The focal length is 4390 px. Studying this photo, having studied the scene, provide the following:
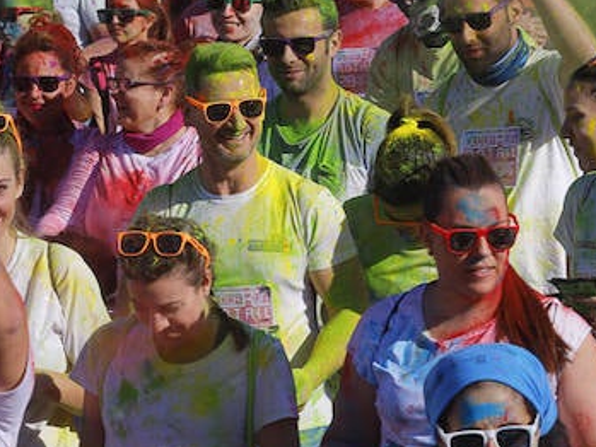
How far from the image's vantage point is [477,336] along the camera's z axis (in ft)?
32.7

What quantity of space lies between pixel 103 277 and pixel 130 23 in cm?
232

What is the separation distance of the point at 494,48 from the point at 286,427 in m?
3.25

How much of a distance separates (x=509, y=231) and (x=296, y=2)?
3.45m

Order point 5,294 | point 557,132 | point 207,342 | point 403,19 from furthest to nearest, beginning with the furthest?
point 403,19
point 557,132
point 207,342
point 5,294

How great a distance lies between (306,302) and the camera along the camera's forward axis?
1173 centimetres

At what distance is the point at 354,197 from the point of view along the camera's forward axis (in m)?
12.5

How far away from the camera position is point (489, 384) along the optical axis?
8.51 meters

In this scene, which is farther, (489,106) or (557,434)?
(489,106)

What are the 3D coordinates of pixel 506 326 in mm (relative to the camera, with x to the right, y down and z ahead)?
(471, 234, 9928)

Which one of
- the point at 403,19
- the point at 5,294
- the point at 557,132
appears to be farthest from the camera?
the point at 403,19

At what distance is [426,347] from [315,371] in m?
1.13

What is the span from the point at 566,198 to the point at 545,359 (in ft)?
7.72

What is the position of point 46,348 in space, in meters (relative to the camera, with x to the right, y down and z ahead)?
(-0.62, 0.31, 10.96)

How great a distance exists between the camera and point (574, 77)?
1206cm

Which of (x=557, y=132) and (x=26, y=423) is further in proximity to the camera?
(x=557, y=132)

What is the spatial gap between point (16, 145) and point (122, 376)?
117cm

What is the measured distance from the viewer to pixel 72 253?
1129 centimetres

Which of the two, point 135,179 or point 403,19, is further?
point 403,19

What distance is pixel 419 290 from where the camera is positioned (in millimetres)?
10306

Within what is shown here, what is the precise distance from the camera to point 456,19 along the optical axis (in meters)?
13.2

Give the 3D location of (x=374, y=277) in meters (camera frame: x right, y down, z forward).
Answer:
(0.20, 0.14, 11.53)

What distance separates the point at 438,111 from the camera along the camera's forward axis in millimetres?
13411
